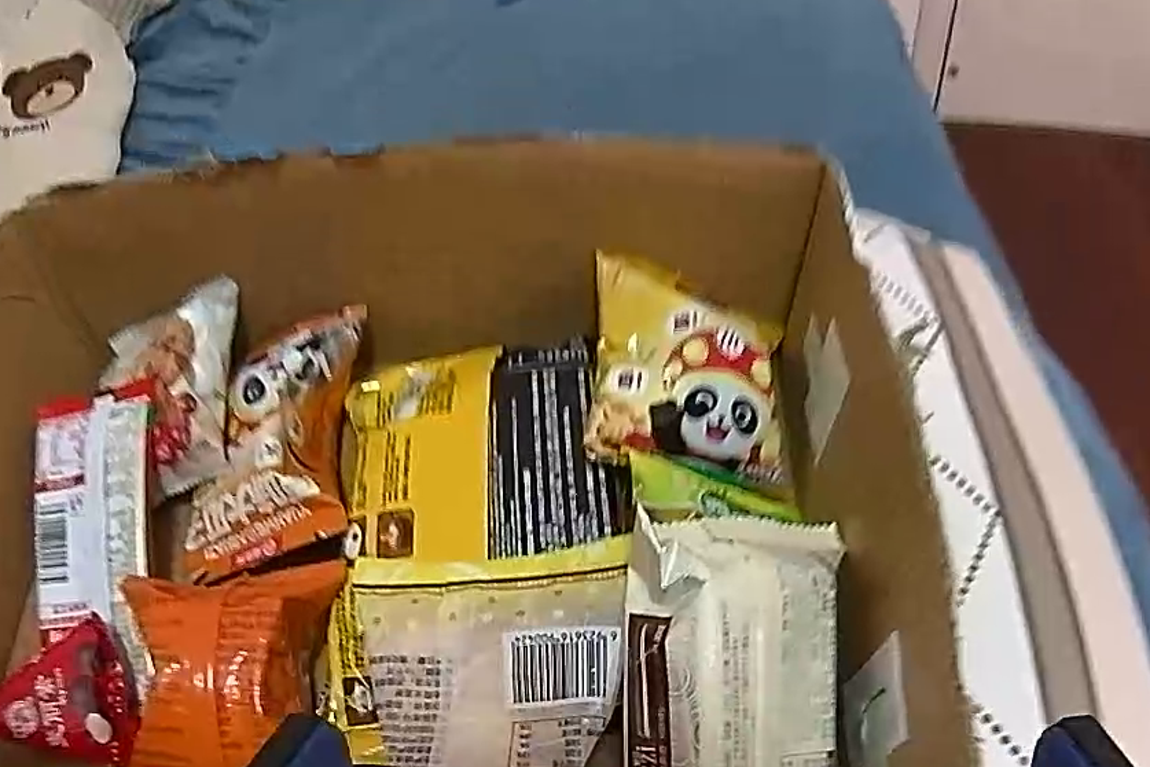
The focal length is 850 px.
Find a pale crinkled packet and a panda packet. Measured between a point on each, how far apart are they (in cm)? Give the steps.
Pale crinkled packet: pixel (728, 599), depth: about 21.8 cm
Panda packet: pixel (682, 370), depth: about 29.7 cm
Gap across the image: about 7.1 cm
Depth gap = 29.7 - 21.8 = 7.9 cm
Total distance = sqrt(gap across the image^2 + depth gap^2) = sqrt(7.1^2 + 7.9^2) = 10.6 cm
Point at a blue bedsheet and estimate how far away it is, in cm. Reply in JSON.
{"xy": [712, 40], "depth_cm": 113.8}
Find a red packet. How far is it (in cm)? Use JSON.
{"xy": [72, 704], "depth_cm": 22.6}
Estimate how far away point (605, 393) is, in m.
0.29
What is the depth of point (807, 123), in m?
1.03
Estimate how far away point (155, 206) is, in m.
0.28
